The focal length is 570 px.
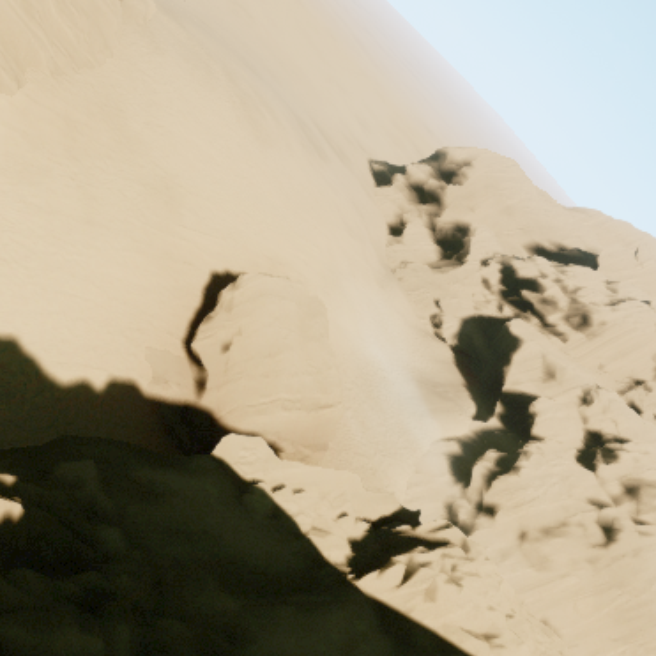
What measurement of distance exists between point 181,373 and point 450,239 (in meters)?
52.8

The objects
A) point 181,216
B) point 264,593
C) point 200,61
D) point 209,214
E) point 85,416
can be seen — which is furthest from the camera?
point 200,61

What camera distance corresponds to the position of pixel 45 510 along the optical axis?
29.8 feet

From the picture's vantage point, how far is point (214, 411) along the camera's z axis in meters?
26.3

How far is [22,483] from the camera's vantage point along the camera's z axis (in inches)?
349

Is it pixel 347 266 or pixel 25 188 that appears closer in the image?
pixel 25 188

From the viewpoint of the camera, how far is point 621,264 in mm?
68738

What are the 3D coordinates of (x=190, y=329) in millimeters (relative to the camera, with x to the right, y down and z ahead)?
(-7289, 54, 28675)

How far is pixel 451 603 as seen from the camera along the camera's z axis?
52.6ft

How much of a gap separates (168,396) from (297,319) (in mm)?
7895

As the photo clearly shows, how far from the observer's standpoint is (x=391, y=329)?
52.5 metres

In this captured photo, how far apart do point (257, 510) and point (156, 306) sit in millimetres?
14567

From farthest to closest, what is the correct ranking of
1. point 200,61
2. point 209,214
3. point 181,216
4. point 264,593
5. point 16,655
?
point 200,61
point 209,214
point 181,216
point 264,593
point 16,655

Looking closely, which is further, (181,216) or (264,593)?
(181,216)

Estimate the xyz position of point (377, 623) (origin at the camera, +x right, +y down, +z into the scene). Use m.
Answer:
(1.12, 7.39, 14.71)

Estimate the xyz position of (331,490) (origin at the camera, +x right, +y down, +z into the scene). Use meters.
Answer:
(-0.02, 5.20, 18.51)

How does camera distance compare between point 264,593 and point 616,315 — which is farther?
point 616,315

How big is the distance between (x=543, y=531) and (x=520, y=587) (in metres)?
4.43

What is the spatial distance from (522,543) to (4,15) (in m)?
39.7

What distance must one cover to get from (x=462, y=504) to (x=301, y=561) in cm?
2550

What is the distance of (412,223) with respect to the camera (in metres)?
76.3

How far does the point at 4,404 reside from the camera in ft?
64.2

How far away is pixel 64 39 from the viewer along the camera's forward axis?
91.9 ft
